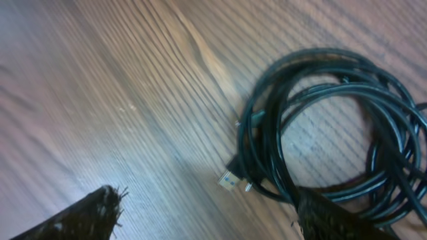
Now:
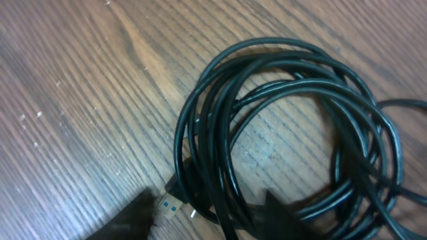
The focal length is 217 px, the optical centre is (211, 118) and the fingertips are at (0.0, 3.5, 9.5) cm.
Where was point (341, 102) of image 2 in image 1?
[380, 104]
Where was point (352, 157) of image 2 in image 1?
[388, 152]
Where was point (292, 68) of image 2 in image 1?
[337, 73]
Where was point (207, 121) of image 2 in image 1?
[260, 117]
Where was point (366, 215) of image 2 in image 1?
[396, 200]
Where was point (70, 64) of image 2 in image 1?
[153, 69]
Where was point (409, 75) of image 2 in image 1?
out of view
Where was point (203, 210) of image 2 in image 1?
[257, 184]
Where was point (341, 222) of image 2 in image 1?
[373, 204]
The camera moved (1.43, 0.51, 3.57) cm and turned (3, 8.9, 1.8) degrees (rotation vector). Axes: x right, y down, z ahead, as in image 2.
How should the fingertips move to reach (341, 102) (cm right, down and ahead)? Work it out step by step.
In image 1: (380, 104)
Lens distortion: small, but there's too little parallax to triangulate reliably
Depth ≈ 13.1 cm
Right of the camera = (x - centre x) × depth / focal length = (341 - 211) × 13.1 / 217 = 7.8 cm
Down from the camera = (y - centre y) × depth / focal length = (102 - 118) × 13.1 / 217 = -1.0 cm
Offset = (right, down, depth) - fingertips = (7.8, -1.0, 13.1) - (0.0, 3.5, 9.5) = (7.8, -4.5, 3.6) cm
Between the fingers? no
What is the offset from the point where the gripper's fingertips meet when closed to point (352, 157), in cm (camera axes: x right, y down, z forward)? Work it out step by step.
In image 1: (388, 152)
Lens distortion: small, but there's too little parallax to triangulate reliably
Depth ≈ 12.9 cm
Right of the camera = (x - centre x) × depth / focal length = (352 - 211) × 12.9 / 217 = 8.4 cm
Down from the camera = (y - centre y) × depth / focal length = (157 - 118) × 12.9 / 217 = 2.3 cm
Offset = (right, down, depth) - fingertips = (8.4, 2.3, 12.9) - (0.0, 3.5, 9.5) = (8.4, -1.2, 3.4) cm
Between the fingers? no
